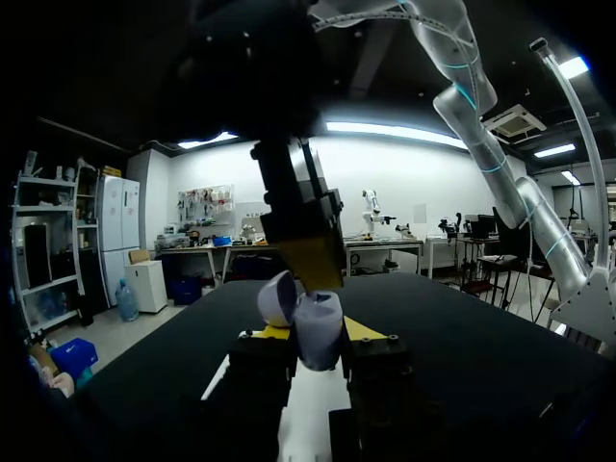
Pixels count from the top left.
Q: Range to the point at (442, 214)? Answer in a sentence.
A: The point at (442, 214) sits 3.16m from the camera.
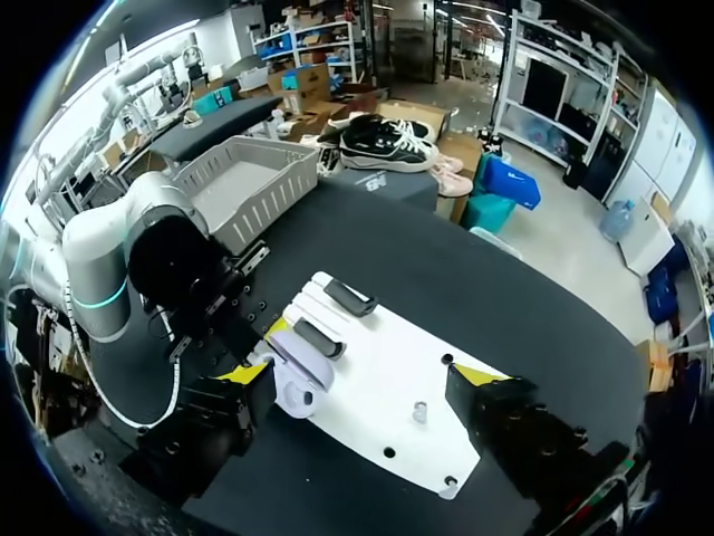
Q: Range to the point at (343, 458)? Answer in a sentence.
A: The point at (343, 458) sits 0.20m from the camera.
